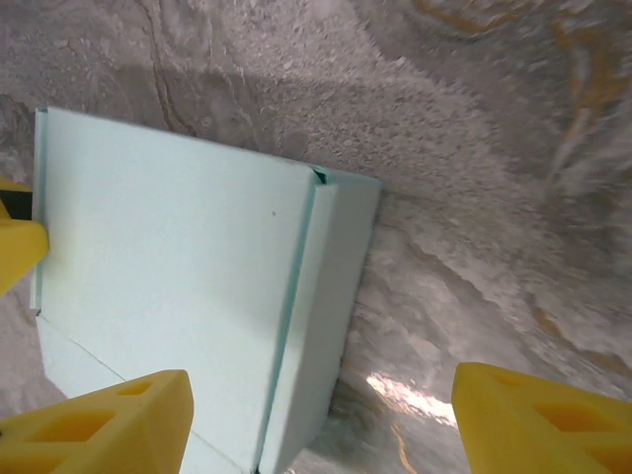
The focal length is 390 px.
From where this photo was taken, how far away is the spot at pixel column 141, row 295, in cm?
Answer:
About 15 cm.
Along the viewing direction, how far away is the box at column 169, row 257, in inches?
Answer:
The camera is 5 in from the box at column 169, row 257.
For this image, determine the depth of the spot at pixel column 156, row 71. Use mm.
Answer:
Around 192 mm.
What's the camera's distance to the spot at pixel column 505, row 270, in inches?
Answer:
Roughly 5 in from the viewpoint.
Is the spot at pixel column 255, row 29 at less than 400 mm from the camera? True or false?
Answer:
true
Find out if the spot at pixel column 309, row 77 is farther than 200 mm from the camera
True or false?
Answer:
false
